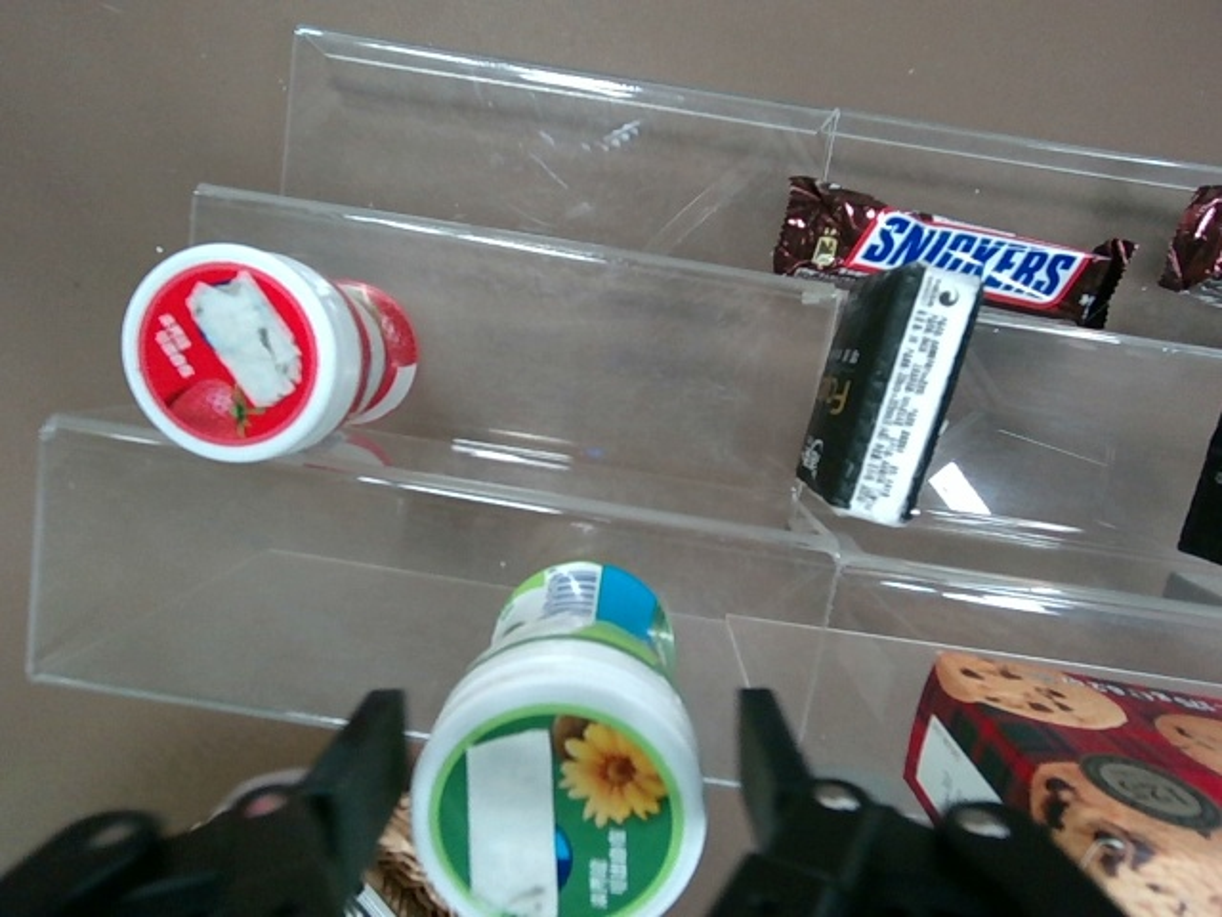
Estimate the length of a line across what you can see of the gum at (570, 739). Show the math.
Real span ≈ 4.8 cm
Opposite edges: (428, 739), (695, 739)
Span in pixels = 695 - 428 = 267 px
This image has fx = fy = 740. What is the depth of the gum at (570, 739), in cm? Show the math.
Depth = focal length × real span / span in pixels = 740 × 4.8 / 267 = 13.3 cm
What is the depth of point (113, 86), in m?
0.34
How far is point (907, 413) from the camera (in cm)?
21.2
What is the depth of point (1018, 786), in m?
0.16
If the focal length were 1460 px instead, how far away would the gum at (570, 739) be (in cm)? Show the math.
Depth = focal length × real span / span in pixels = 1460 × 4.8 / 267 = 26.2 cm
